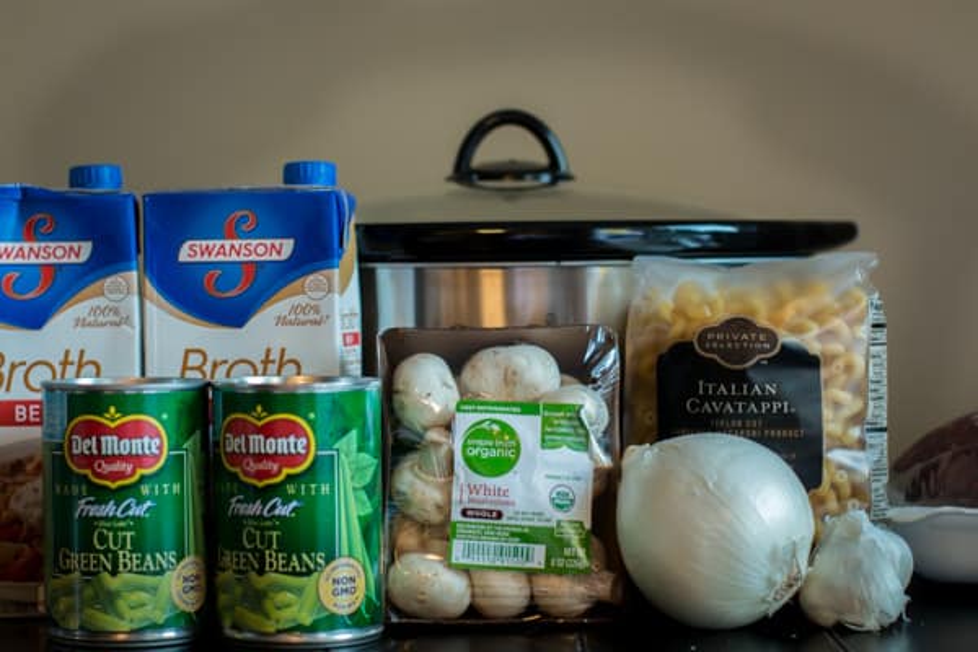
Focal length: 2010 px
Input: Determine whether the bag of cavatappi pasta seen at <768, 367> is wider than 89 millimetres. Reply YES or NO.
Output: YES
Input: What is the real-world size of the del monte can seen at <299, 507> at its longest? Reply in plain English.
Output: It measures roughly 118 millimetres.
Input: Before I do anything, I need to know how wide the package of white mushrooms is. Reply in plain English.
Output: Just about 107 millimetres.
Input: Please report the distance between the lens and the package of white mushrooms. Reply in plain English.
Output: It's about 935 millimetres away.
Input: For my lab report, what is the width of the del monte can seen at <299, 507>? Reply in plain English.
Output: About 73 millimetres across.
